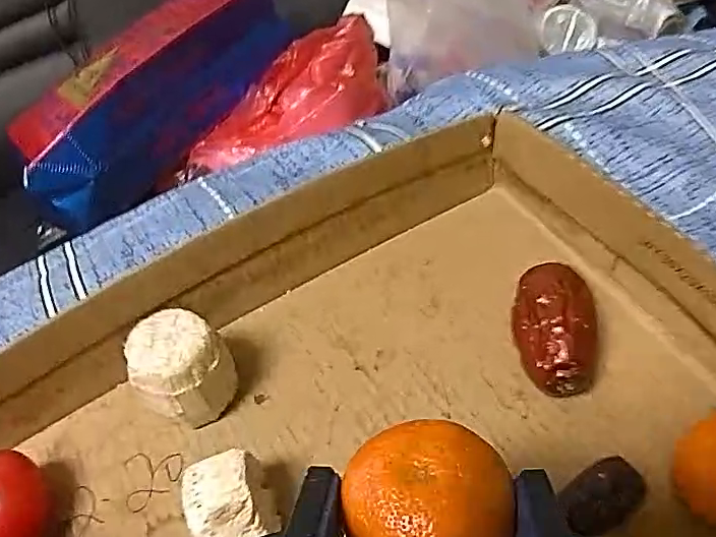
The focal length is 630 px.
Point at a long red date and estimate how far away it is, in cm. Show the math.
Location: (551, 321)
Edge pixels: (554, 262), (554, 396)
Apparent size = 396 − 262 = 134 px
Actual size ≈ 4.3 cm
Distance from the camera = focal length × actual size / apparent size = 630 × 4.3 / 134 = 20.2 cm
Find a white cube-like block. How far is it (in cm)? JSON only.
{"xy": [229, 510], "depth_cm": 15.0}
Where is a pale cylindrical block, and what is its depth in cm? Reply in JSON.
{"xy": [178, 362], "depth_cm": 17.6}
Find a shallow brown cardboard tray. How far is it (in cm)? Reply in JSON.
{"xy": [359, 298], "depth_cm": 22.7}
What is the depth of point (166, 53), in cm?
54.9
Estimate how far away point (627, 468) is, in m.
0.16
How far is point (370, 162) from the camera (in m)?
0.22
